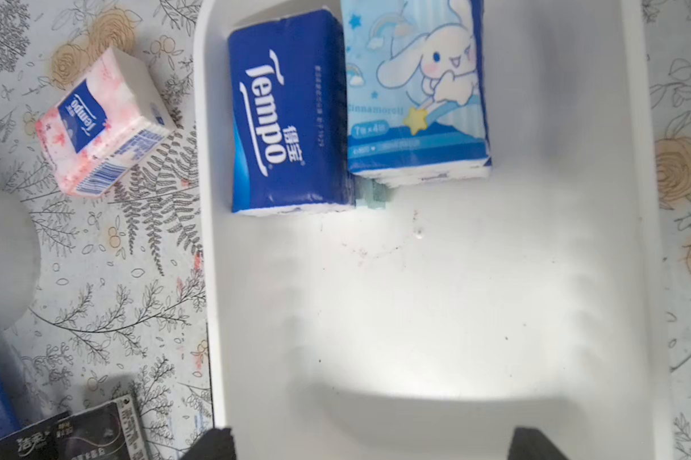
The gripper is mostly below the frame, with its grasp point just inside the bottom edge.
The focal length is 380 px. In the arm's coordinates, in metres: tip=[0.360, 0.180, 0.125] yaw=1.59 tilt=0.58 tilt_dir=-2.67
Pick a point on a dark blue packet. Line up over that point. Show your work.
Dark blue packet: at (287, 116)
Spot straight below the gripper: (430, 348)
Gap right in the image ~ -0.047 m
Gap up in the image ~ 0.095 m
Image right, in the arm's axes = (cos(yaw), sin(yaw)) = (cos(1.59), sin(1.59)) = (-0.019, 1.000)
Image up, in the arm's axes = (-sin(yaw), cos(yaw)) = (-1.000, -0.019)
Move = gap right * image right + gap up * image up = -0.047 * (-0.019, 1.000) + 0.095 * (-1.000, -0.019) = (-0.094, -0.049) m
Target = tip + move = (0.360, 0.180) + (-0.094, -0.049) = (0.266, 0.131) m
Length of the move = sqrt((-0.094)**2 + (-0.049)**2) = 0.106 m
Lined up already (within 0.02 m)? 0.106 >= 0.02, so no
